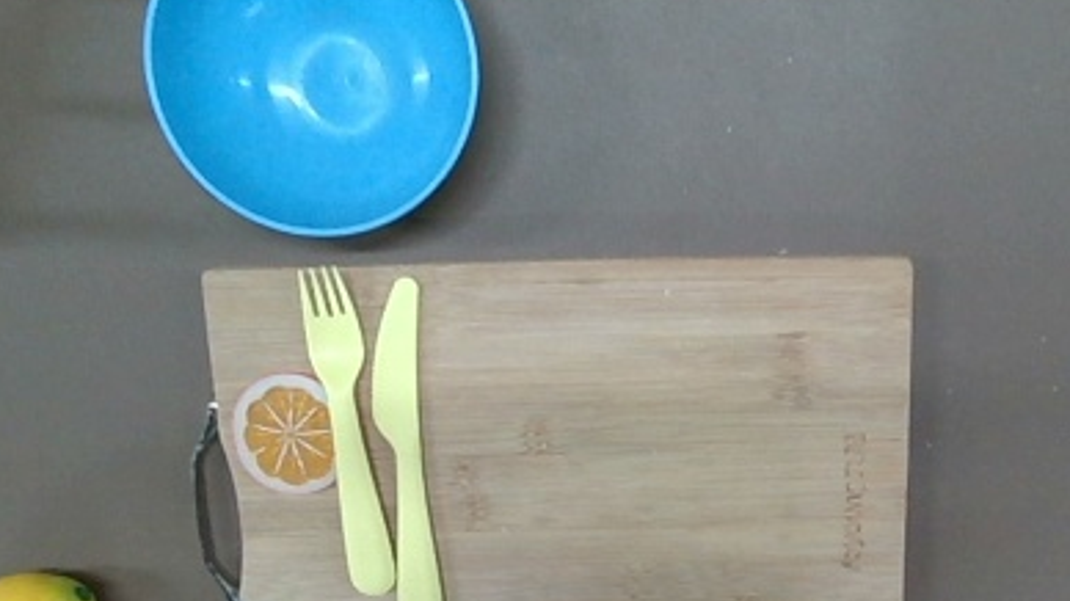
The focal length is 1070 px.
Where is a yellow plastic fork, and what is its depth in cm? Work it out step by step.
Location: (332, 321)
Endpoints: (323, 267), (377, 593)
Size in the image = sqrt((377 - 323)**2 + (593 - 267)**2) = 330 px
Physical size ~ 15.7 cm
Distance from the camera = focal length * physical size / size in the image = 1070 * 15.7 / 330 = 50.9 cm
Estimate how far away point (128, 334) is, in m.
0.50
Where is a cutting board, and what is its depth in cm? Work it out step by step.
Location: (668, 436)
Endpoints: (238, 504), (906, 489)
Size in the image = sqrt((906 - 238)**2 + (504 - 489)**2) = 668 px
Physical size ~ 32.1 cm
Distance from the camera = focal length * physical size / size in the image = 1070 * 32.1 / 668 = 51.4 cm
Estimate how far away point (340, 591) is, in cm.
52.2
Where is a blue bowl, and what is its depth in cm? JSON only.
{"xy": [313, 73], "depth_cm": 46.7}
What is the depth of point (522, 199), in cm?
49.7
